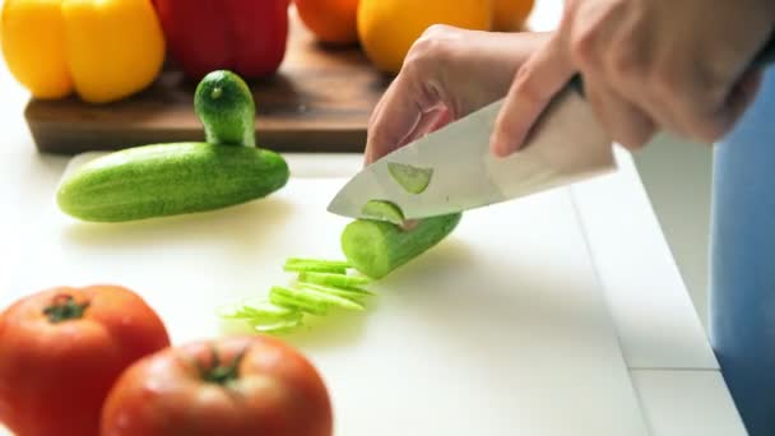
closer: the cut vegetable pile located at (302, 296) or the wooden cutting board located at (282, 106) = the cut vegetable pile
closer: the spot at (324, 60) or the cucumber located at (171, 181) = the cucumber located at (171, 181)
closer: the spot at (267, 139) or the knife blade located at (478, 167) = the knife blade located at (478, 167)
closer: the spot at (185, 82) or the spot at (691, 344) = the spot at (691, 344)
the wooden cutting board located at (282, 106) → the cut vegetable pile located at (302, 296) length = 21.2 cm
